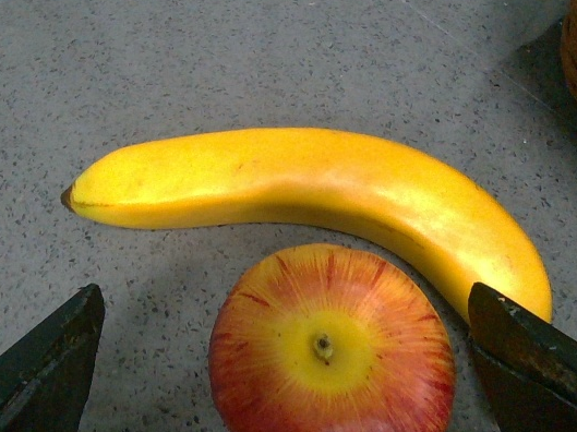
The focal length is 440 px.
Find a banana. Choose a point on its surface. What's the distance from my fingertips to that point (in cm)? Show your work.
Where the fingertips would meet: at (276, 291), depth ~ 10.2 cm
Banana: at (365, 187), depth ~ 15.6 cm
Ahead = object depth - fingertip depth = 15.6 - 10.2 = 5.4 cm
Right of the fingertips ~ 3.7 cm
Down from the fingertips ~ -2.6 cm
Total distance = sqrt(ahead**2 + right**2 + down**2) = sqrt(5.4**2 + 3.7**2 + (-2.6)**2) = 7.0 cm
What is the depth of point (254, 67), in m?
0.234
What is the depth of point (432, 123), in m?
0.208
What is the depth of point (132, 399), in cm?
15.6
